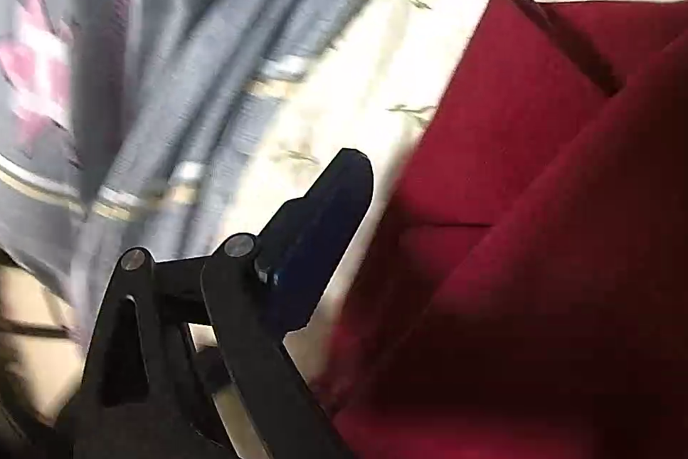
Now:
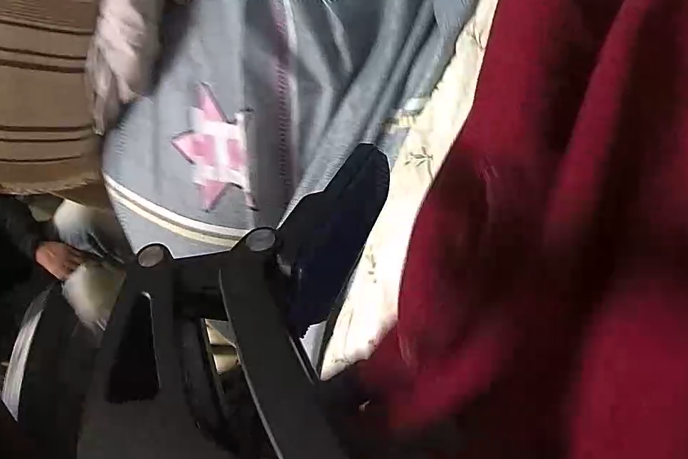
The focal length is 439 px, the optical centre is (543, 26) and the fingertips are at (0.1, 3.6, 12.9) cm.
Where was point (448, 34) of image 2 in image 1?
out of view
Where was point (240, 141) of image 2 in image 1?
[63, 64]
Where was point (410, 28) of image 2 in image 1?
out of view
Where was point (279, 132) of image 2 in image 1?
[111, 59]
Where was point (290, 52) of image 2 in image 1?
out of view
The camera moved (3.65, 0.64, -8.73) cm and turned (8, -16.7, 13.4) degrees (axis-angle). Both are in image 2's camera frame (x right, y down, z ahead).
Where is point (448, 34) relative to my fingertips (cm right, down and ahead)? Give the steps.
In image 1: out of view, so can't triangulate
Estimated depth ≈ 25.6 cm
Right of the camera = (x - centre x) × depth / focal length = (448 - 543) × 25.6 / 439 = -5.5 cm
Down from the camera = (y - centre y) × depth / focal length = (34 - 26) × 25.6 / 439 = 0.5 cm
From the fingertips = (right, down, depth) - fingertips = (-5.5, 0.5, 25.6) - (0.1, 3.6, 12.9) = (-5.6, -3.1, 12.7) cm
If I closed now, would that point be between the fingertips? no
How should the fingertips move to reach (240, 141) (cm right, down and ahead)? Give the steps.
In image 1: (63, 64)
Lens distortion: too large to triangulate
Estimated depth ≈ 26.3 cm
Right of the camera ≈ -22.7 cm
Down from the camera ≈ 8.6 cm
From the fingertips = (right, down, depth) - fingertips = (-22.7, 8.6, 26.3) - (0.1, 3.6, 12.9) = (-22.8, 5.0, 13.4) cm
If I closed now, would that point be between the fingertips? no
